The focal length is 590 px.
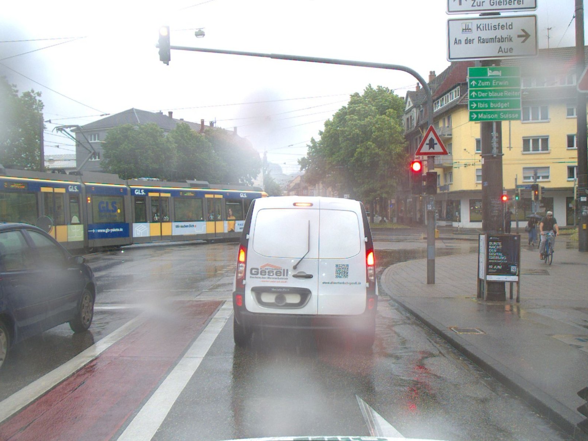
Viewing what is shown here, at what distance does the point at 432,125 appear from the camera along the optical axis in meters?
14.7

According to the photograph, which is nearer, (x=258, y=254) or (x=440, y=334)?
(x=258, y=254)

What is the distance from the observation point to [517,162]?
37.6ft

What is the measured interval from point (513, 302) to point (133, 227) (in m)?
21.6

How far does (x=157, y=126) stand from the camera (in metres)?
79.9

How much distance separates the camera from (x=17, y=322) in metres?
5.84

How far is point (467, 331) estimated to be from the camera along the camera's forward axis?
26.1ft

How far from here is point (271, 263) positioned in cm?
685

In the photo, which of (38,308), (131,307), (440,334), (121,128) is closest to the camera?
(38,308)

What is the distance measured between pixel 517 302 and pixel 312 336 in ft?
19.3

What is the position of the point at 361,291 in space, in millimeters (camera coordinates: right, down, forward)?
(787, 780, 6860)

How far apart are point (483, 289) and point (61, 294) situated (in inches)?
328

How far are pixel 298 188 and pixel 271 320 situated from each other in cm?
148

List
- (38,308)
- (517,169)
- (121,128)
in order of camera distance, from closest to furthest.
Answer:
1. (38,308)
2. (517,169)
3. (121,128)

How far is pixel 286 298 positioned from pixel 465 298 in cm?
603

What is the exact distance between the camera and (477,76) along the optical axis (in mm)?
11400

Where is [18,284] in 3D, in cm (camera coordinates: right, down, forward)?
(-272, 60, 594)

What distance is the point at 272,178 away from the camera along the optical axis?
6852 mm

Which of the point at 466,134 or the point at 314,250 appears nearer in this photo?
the point at 314,250

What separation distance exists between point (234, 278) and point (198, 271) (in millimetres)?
415

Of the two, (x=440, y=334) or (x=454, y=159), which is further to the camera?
(x=454, y=159)

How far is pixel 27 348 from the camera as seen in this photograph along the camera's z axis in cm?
549

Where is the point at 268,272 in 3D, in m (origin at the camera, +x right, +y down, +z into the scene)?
(-0.29, 0.57, 6.86)
